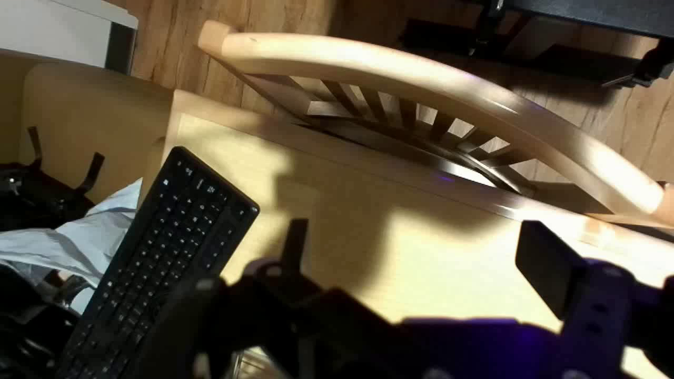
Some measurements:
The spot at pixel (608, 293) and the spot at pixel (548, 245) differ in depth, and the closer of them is the spot at pixel (608, 293).
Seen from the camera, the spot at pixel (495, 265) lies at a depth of 18 inches.
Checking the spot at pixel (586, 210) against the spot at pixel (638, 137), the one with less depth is the spot at pixel (586, 210).
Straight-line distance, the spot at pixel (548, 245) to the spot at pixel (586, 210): 14 inches.
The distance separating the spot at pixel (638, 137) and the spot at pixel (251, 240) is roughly 41 inches.
